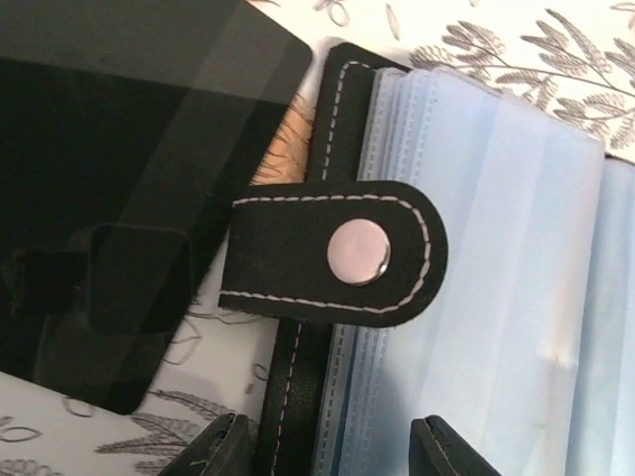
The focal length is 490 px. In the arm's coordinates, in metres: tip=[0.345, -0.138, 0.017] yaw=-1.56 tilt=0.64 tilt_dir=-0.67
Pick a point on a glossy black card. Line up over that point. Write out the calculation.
Glossy black card: at (61, 201)
Spot straight below the gripper: (332, 442)
Gap right in the picture ≈ -0.048 m
Gap up in the picture ≈ 0.048 m
Picture right, in the arm's axes = (cos(yaw), sin(yaw)) = (cos(-1.56), sin(-1.56)) = (0.011, -1.000)
Picture up, in the arm's axes = (-sin(yaw), cos(yaw)) = (1.000, 0.011)
Move = gap right × picture right + gap up × picture up = -0.048 × (0.011, -1.000) + 0.048 × (1.000, 0.011) = (0.047, 0.049) m
Goal = tip + move = (0.345, -0.138) + (0.047, 0.049) = (0.392, -0.089) m
Length of the move = √(0.047² + 0.049²) = 0.068 m
Lined up before the move (within 0.02 m)? 0.068 ≥ 0.02, so no
